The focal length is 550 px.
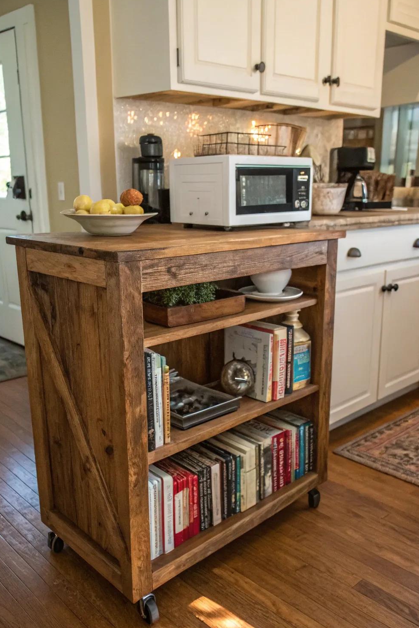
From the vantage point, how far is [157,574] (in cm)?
142

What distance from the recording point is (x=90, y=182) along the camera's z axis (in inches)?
83.8

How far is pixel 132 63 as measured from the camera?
6.56 feet

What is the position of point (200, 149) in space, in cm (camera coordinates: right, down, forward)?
(-4, -71, 237)

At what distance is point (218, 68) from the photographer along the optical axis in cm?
200

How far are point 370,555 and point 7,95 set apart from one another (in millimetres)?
3130

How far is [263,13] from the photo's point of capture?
211 centimetres

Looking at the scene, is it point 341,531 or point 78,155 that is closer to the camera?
point 341,531

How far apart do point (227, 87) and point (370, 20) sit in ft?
3.46

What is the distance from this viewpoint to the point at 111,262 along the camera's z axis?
1.20m

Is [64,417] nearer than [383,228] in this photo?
Yes

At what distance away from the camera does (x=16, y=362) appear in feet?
11.1

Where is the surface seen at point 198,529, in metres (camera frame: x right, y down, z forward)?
(-0.03, 0.63, 1.60)

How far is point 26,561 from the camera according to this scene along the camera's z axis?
64.8 inches

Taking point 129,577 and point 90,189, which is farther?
point 90,189

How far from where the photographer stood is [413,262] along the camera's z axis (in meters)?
2.65

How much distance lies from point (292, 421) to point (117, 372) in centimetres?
87

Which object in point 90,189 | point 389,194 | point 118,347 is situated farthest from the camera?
point 389,194

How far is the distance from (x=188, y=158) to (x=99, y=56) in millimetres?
688

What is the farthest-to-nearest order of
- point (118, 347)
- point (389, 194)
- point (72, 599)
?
point (389, 194) → point (72, 599) → point (118, 347)

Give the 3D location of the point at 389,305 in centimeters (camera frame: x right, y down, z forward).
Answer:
(83, -4, 252)

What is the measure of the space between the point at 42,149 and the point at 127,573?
242 cm

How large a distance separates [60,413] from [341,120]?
2347 millimetres
